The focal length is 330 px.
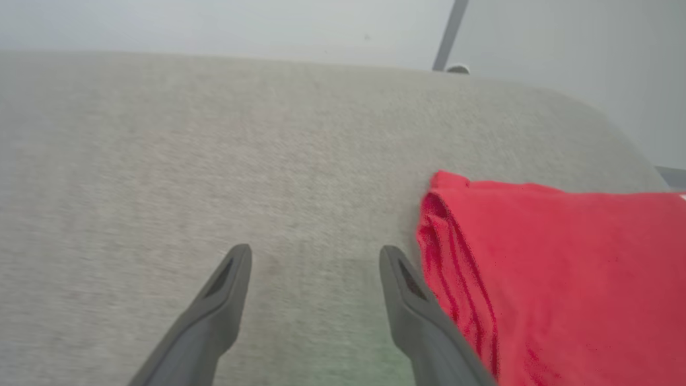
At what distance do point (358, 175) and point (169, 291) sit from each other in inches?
5.10

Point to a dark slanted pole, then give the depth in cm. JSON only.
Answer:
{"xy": [457, 13], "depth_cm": 45.0}

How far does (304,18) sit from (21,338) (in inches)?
17.01

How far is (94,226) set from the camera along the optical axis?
16.1 centimetres

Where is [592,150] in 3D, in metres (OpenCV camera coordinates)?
(0.203, -0.035, 0.282)

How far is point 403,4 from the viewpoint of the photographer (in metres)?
0.427

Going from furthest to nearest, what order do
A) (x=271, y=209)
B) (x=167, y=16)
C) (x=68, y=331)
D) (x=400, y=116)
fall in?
(x=167, y=16)
(x=400, y=116)
(x=271, y=209)
(x=68, y=331)

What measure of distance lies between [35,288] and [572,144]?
0.373 metres

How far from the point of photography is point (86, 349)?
0.410ft

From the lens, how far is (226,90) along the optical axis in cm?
26.8

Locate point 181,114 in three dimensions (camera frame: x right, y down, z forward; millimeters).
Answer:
(-121, -59, 235)

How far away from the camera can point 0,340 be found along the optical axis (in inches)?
4.76

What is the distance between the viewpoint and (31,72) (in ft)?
0.842

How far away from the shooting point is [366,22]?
44.0cm

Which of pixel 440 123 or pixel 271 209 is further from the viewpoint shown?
pixel 440 123

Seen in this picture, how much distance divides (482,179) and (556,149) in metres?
0.090

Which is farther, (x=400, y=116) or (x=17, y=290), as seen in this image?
(x=400, y=116)

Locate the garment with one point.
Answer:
(582, 291)

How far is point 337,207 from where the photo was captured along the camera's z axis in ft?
0.639
